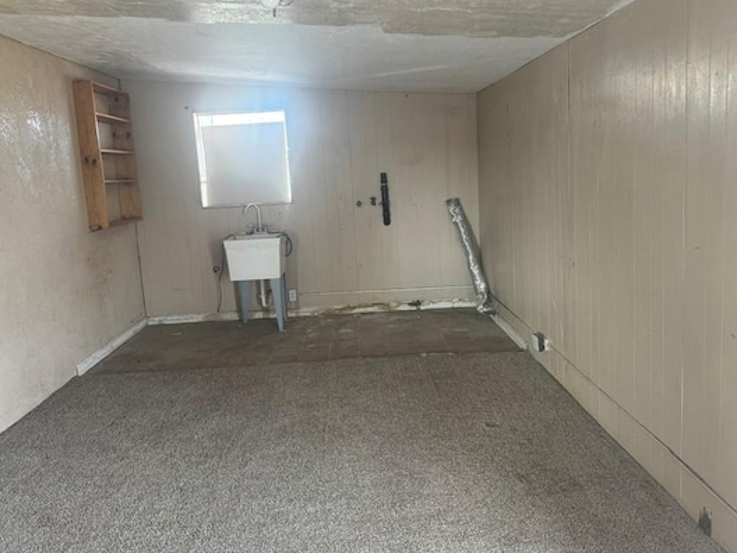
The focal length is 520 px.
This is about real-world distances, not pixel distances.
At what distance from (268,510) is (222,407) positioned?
1.04 metres

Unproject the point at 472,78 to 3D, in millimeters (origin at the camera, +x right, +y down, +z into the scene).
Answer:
(798, -1526, 4027)

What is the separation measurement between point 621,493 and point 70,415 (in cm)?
281

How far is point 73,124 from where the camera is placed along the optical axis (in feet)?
11.7

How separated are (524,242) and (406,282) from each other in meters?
1.55

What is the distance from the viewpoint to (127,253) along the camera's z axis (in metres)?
4.49

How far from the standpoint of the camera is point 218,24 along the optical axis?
2514mm

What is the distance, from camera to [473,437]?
260 centimetres

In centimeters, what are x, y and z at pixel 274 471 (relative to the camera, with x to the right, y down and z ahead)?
(-42, 87, 235)

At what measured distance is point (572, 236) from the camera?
2.89 m

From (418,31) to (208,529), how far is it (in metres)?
2.48

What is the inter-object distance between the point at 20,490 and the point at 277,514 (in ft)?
3.84

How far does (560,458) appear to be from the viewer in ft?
7.90

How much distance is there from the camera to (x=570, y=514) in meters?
2.03

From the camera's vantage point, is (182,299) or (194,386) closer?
(194,386)

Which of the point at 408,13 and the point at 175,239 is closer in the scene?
the point at 408,13

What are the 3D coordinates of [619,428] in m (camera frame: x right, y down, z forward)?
(1.15, 0.69, 2.51)

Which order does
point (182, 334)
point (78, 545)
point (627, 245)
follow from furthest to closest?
point (182, 334), point (627, 245), point (78, 545)

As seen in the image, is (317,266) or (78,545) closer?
(78,545)

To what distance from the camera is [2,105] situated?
279cm

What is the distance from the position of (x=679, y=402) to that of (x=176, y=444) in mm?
2216

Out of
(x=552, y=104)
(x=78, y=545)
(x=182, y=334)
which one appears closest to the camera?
(x=78, y=545)

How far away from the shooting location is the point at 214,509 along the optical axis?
2.09 m
